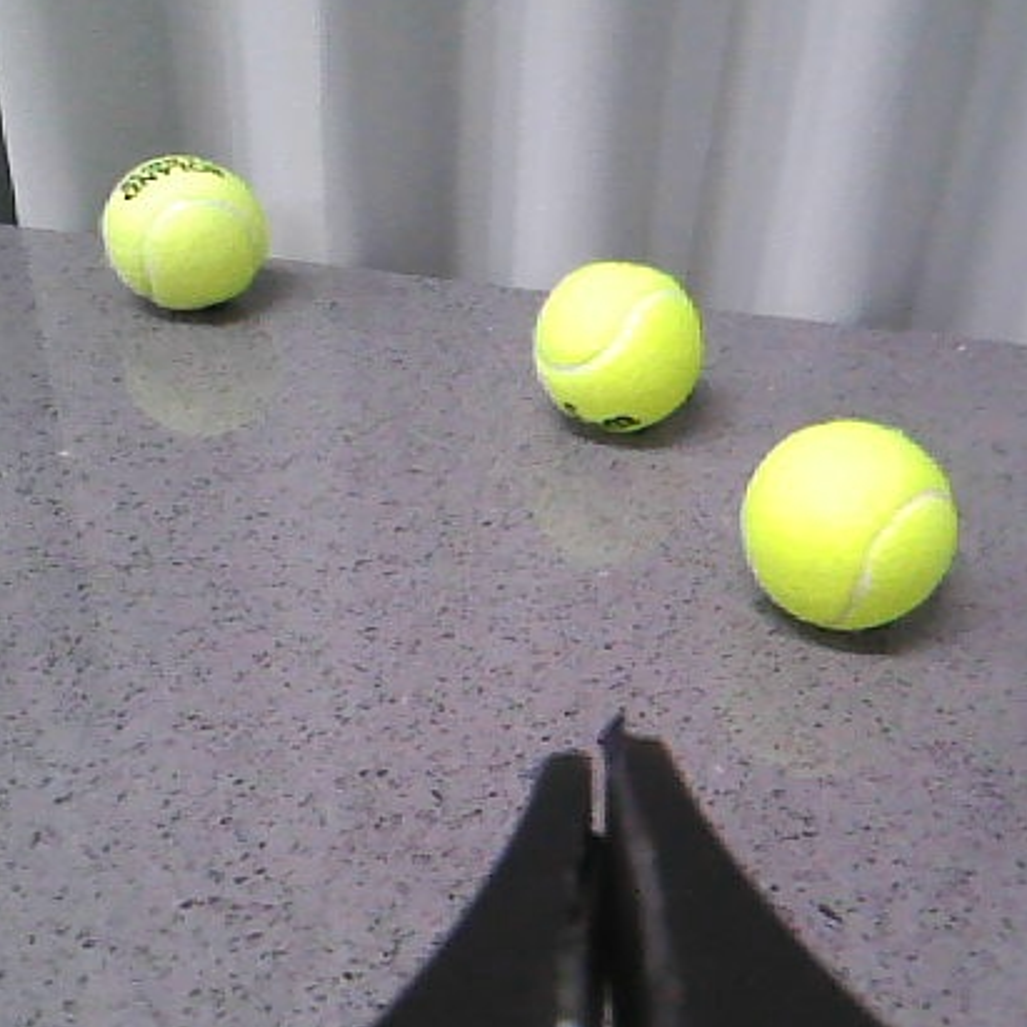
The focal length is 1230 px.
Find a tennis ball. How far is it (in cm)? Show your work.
Position in the image: (850, 518)
Edges: (740, 524), (955, 524)
Size in pixels = 955 - 740 = 215 px
True size ≈ 6.5 cm
Depth = focal length × true size / size in pixels = 1230 × 6.5 / 215 = 37.2 cm
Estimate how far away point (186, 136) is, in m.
0.632
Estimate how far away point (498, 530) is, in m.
0.435
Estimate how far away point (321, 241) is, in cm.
61.9
